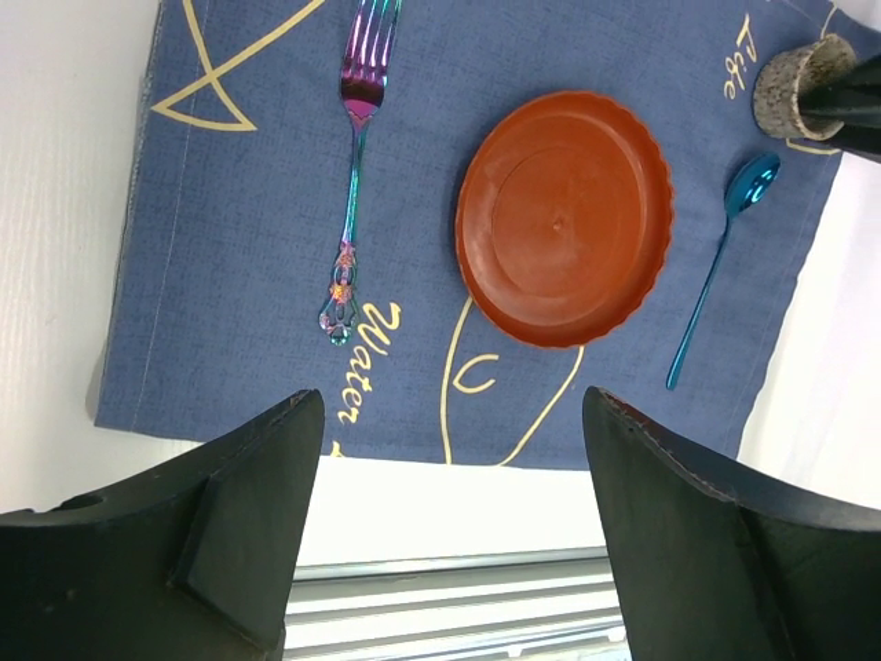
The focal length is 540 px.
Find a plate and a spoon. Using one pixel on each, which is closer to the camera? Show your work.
Plate: pixel (565, 214), depth ~ 38.1 cm
Spoon: pixel (757, 175), depth ~ 42.7 cm
Compare the depths: 38.1 < 42.7
Closer to the camera: plate
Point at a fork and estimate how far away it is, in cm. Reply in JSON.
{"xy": [368, 48], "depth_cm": 30.5}
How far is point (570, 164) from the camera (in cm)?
37.3
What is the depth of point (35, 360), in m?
0.284
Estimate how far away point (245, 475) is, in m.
0.095
